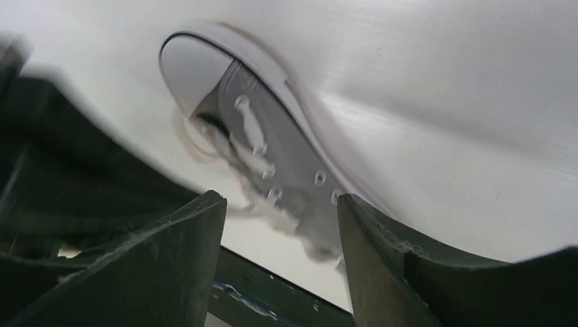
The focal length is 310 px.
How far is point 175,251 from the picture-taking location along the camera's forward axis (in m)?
0.09

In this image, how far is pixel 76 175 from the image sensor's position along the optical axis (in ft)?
0.42

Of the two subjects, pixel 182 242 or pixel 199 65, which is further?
pixel 199 65

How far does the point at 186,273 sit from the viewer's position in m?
0.10

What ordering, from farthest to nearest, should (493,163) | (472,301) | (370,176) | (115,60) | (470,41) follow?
(115,60) > (370,176) > (493,163) > (470,41) > (472,301)

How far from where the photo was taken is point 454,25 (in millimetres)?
175

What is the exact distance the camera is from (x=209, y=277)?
13.1 centimetres

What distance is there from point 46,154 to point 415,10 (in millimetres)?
201

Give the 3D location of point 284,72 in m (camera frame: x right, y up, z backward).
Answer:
(-0.003, 0.069, -0.230)

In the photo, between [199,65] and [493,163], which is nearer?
[493,163]

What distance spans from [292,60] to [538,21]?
0.474ft

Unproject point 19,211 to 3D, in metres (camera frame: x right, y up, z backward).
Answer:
(-0.093, -0.016, -0.103)

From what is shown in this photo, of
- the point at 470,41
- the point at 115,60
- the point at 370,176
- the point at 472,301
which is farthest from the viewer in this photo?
the point at 115,60

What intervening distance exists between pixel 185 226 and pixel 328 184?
15.0 cm

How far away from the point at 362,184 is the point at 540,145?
11.6 centimetres

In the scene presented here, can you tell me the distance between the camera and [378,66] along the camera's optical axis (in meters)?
0.20

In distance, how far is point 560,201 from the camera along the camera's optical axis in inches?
7.63

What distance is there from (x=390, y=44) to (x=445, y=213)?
0.426 feet

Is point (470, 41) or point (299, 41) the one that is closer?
point (470, 41)

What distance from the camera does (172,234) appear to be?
0.09m

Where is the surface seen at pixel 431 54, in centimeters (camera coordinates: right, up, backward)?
(8.8, 6.7, -18.7)

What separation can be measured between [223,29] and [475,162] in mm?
206

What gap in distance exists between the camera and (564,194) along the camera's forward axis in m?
0.19
